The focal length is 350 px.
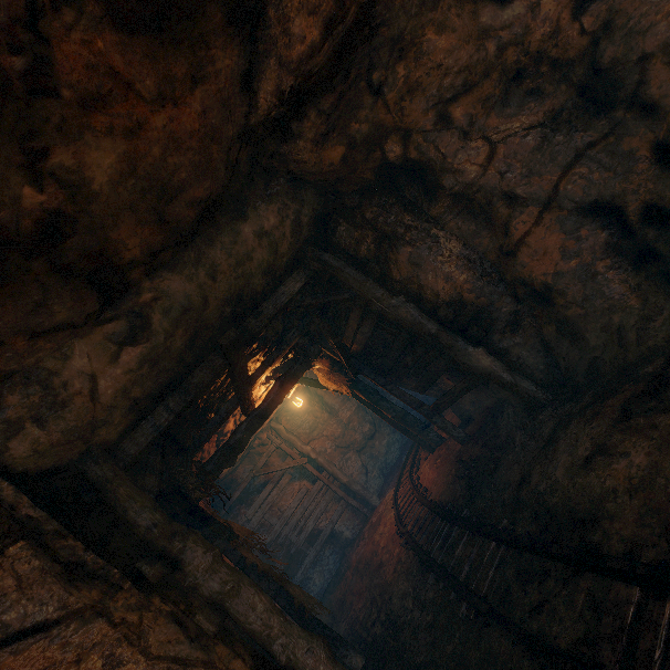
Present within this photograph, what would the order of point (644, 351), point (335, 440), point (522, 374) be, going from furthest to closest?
point (335, 440), point (522, 374), point (644, 351)

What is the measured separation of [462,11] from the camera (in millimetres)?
4003

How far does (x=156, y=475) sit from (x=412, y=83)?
598 cm

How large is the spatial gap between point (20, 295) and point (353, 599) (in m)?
8.74

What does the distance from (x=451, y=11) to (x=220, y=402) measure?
269 inches

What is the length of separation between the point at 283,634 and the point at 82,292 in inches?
153

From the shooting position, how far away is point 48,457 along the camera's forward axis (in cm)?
358

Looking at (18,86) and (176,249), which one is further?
(176,249)

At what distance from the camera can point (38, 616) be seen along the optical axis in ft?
9.28

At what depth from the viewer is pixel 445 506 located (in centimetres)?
616

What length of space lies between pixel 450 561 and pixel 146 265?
5.39m

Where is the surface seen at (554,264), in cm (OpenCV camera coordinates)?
(277, -89, 450)

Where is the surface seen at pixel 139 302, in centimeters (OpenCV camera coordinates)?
(-229, -38, 411)

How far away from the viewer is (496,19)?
4106 mm

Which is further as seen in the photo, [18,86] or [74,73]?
[74,73]

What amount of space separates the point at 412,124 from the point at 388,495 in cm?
934

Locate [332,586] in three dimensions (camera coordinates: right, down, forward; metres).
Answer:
(-0.09, 7.57, 10.72)

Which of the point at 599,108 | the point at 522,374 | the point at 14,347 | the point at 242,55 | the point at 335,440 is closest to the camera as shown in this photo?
the point at 14,347

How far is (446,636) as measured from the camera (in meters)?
4.02

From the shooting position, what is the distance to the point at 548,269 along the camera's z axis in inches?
179

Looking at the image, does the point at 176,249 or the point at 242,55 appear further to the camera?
the point at 176,249

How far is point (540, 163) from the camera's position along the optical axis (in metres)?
4.48

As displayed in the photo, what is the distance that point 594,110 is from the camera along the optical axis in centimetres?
424
